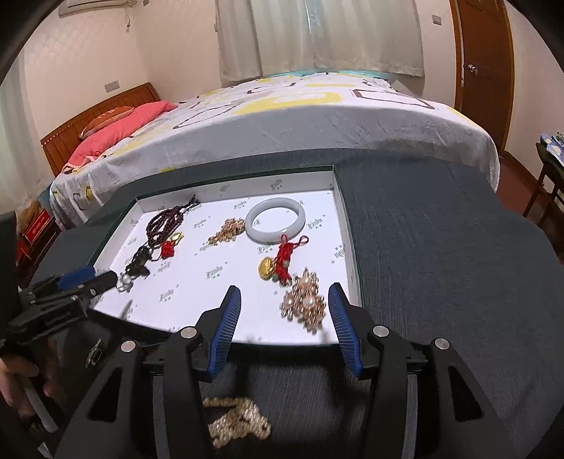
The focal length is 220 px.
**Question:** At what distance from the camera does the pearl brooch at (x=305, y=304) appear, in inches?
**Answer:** The pearl brooch at (x=305, y=304) sits about 6.0 in away.

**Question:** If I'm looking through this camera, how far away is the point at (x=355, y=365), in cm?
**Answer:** Roughly 6.6 cm from the viewpoint.

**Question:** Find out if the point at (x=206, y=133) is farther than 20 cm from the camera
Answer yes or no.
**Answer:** yes

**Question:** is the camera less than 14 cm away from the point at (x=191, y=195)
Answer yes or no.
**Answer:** no

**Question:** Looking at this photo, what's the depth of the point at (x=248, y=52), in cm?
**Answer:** Somewhere near 124.0 cm.

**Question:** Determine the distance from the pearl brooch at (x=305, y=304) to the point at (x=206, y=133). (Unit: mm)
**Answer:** My estimate is 450 mm.

